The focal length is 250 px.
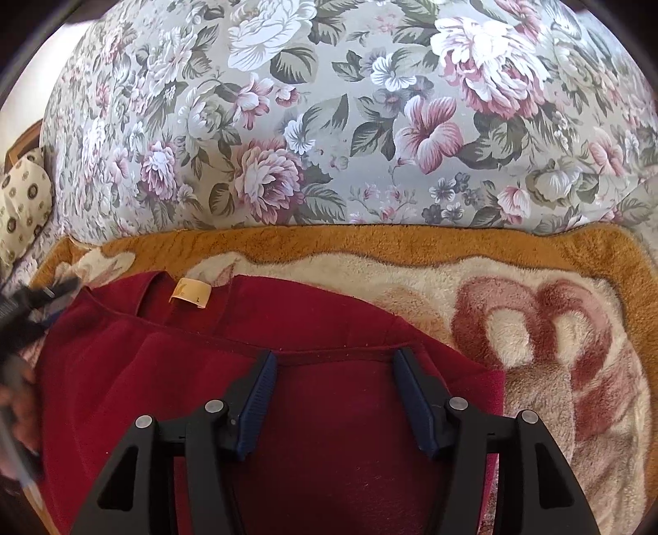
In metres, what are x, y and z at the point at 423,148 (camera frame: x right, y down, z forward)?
(0.075, -0.116, 0.173)

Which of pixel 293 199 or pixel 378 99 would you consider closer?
pixel 378 99

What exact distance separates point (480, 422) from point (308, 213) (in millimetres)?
220

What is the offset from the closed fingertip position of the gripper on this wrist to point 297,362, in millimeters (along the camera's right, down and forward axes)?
(-19, 1, 1)

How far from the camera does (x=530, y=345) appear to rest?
4.39 inches

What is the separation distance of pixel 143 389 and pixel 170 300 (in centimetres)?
8.7

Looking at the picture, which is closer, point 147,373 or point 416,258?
point 147,373

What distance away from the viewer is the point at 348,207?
0.223 meters

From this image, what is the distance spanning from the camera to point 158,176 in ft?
0.775

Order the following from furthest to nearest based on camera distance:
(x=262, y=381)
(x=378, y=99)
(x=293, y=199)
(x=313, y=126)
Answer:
1. (x=293, y=199)
2. (x=313, y=126)
3. (x=378, y=99)
4. (x=262, y=381)

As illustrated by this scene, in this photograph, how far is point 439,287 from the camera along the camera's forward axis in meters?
0.158

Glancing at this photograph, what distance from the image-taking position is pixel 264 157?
0.207 metres

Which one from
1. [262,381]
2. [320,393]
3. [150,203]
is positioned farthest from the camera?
[150,203]

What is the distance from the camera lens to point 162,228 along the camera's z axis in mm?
283

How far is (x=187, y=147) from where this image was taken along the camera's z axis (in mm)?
212

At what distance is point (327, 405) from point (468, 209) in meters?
0.193

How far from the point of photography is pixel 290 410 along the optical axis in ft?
0.368

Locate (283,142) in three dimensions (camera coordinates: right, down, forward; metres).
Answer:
(-0.043, -0.134, 0.197)

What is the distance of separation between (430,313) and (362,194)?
0.124m

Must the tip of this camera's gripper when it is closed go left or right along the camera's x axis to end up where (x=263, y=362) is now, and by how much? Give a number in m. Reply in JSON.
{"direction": "left", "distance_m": 0.031}

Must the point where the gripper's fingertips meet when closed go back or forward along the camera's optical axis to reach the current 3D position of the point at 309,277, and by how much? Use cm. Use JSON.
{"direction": "forward", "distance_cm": 5.6}

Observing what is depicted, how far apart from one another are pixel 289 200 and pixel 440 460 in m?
0.232

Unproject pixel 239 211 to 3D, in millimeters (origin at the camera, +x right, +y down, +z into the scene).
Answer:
(-97, -85, 248)

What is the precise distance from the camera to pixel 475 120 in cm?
14.7

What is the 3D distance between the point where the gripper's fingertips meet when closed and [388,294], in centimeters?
6.0

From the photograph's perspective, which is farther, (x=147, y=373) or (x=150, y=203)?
(x=150, y=203)
